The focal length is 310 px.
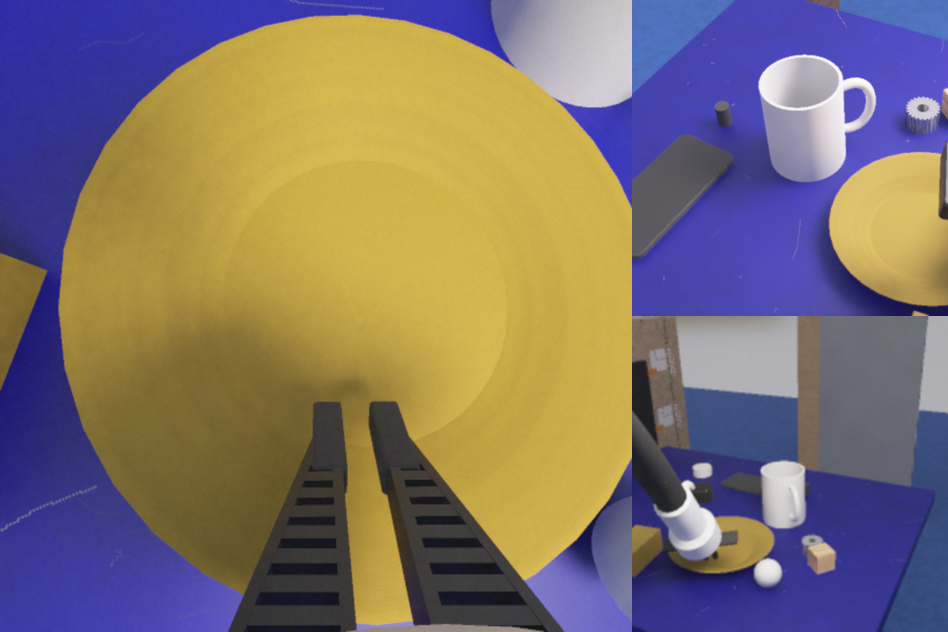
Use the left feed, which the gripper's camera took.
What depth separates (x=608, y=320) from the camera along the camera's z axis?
0.353ft

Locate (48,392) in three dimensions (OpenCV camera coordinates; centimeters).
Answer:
(-8.5, 2.4, 9.9)

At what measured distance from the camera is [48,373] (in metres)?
0.10

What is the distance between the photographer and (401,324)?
11.2cm

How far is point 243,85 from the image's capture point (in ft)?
0.33

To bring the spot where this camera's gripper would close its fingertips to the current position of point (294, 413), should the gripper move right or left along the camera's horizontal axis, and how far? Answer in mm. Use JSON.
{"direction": "left", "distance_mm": 19}

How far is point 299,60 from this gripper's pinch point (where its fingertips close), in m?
0.12

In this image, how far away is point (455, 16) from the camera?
137 millimetres

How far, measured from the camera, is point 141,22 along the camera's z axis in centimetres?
11.9

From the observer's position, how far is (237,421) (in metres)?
0.10

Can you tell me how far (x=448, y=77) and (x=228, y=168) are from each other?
0.08 meters

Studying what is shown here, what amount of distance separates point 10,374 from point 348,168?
13.2cm

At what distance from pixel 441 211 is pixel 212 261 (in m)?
0.09

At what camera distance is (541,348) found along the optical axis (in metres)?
0.11

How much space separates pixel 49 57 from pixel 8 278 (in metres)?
0.09

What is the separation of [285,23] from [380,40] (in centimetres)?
3.2

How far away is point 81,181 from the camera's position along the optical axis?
0.357 ft

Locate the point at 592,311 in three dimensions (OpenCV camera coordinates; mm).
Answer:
(97, -2, 110)

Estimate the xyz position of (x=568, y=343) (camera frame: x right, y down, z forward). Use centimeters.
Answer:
(8.9, 1.0, 11.0)

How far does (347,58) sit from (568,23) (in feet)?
0.28

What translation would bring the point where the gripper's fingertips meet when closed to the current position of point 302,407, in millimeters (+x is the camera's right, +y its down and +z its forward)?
(-16, 1, 10)
